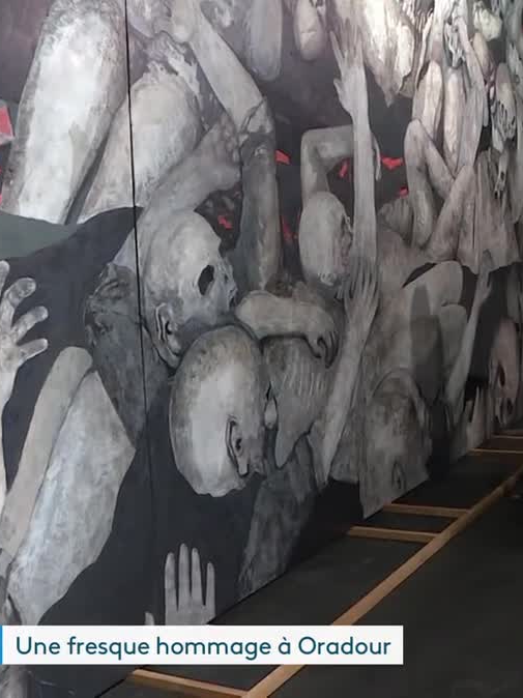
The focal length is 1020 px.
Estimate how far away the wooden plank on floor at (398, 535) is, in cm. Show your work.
Edges: (348, 530), (434, 538)
True size ~ 33.1 cm
Size in the image = sqrt((434 - 348)**2 + (538 - 530)**2) = 86 px
Depth = focal length * true size / size in the image = 1020 * 33.1 / 86 = 392.6 cm
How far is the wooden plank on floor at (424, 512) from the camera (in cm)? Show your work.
Edges: (384, 507), (465, 514)
True size ~ 33.8 cm
Size in the image = sqrt((465 - 384)**2 + (514 - 507)**2) = 81 px
Depth = focal length * true size / size in the image = 1020 * 33.8 / 81 = 425.6 cm
